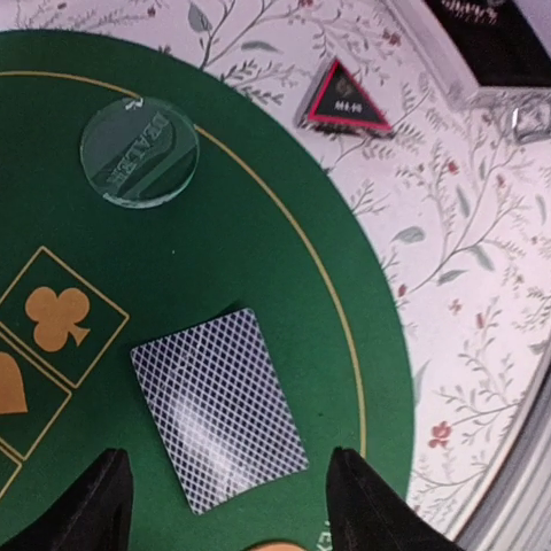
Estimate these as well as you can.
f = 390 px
farther from camera (the black-and-red triangular marker vs the card): black-and-red triangular marker
estimated width of the card (centimeters): 6.0
